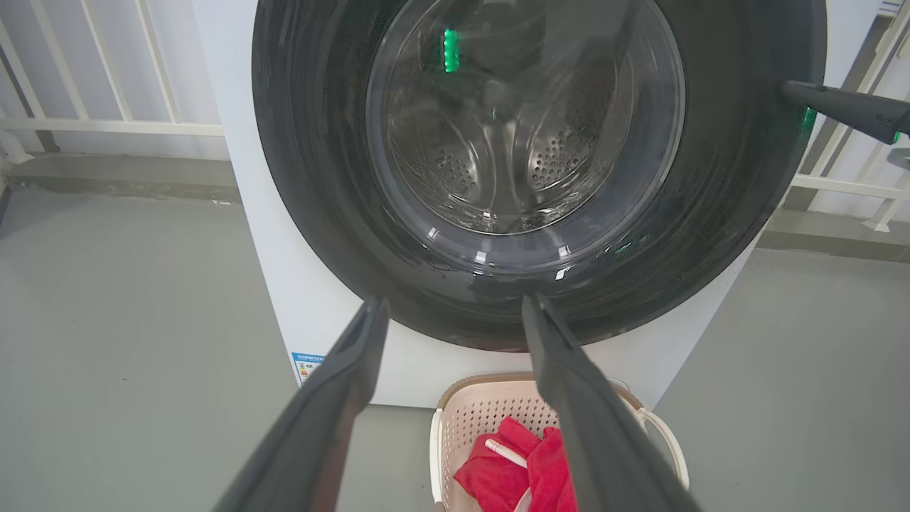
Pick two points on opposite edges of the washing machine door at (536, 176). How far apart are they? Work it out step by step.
Actual span ≈ 46.4 cm
Endpoints: (272, 176), (793, 176)
Span in the image = 793 − 272 = 521 px
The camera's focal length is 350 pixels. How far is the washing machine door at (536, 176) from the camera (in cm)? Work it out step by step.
Distance from the camera = focal length × actual span ÷ span in the image = 350 × 46.4 ÷ 521 = 31.2 cm
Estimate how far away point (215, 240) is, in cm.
97.6
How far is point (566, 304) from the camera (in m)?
0.390
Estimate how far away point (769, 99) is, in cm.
26.4
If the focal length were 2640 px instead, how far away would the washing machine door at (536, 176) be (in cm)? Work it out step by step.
Distance from the camera = focal length × actual span ÷ span in the image = 2640 × 46.4 ÷ 521 = 235.1 cm
